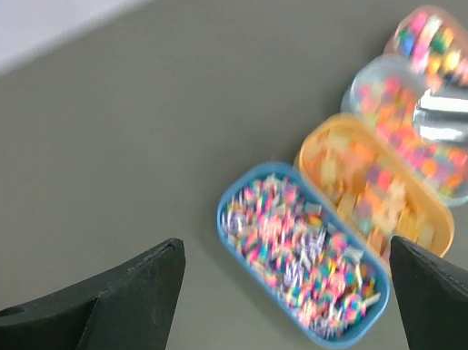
object width the blue tray:
10 cm
the blue tray maximum length:
19 cm
viewer distance to the blue tray:
36 cm
